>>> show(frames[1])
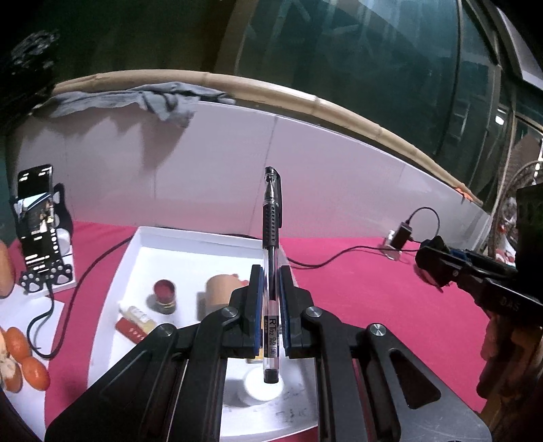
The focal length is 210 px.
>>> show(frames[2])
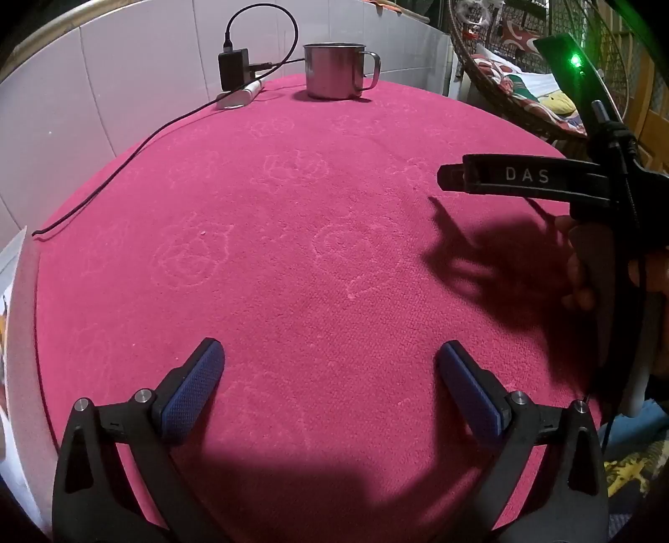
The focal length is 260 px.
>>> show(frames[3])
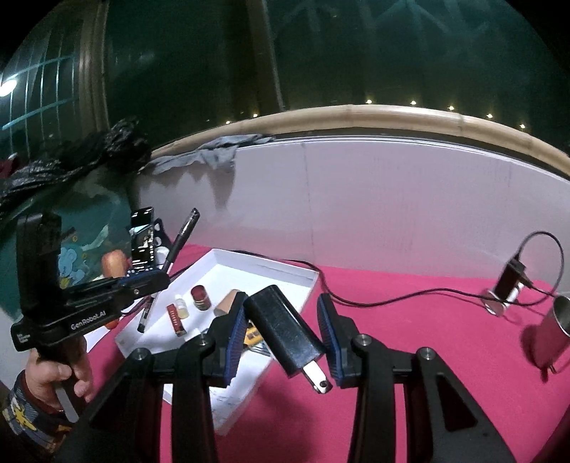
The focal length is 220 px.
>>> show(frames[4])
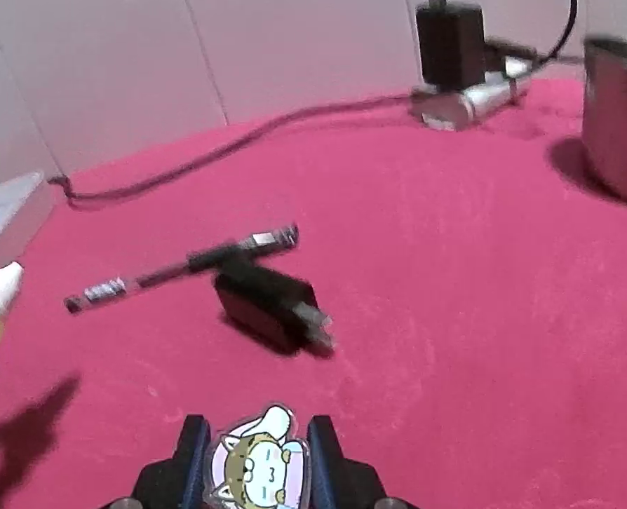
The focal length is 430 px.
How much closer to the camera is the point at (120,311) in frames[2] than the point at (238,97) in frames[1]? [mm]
199 millimeters.
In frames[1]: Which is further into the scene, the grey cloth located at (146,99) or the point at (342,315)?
The point at (342,315).
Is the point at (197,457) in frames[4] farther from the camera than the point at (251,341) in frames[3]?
Nope.
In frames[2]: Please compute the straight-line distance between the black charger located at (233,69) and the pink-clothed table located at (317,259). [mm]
~342 millimeters.
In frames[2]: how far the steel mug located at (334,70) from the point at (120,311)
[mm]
~368 millimeters.
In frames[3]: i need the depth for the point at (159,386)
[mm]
~60 millimeters.
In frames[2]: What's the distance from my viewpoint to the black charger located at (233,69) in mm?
~267 millimeters.
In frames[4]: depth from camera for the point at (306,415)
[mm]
~158 millimeters.
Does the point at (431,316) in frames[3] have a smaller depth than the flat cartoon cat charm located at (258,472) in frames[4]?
Nope.
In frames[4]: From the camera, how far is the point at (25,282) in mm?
~274 millimeters.
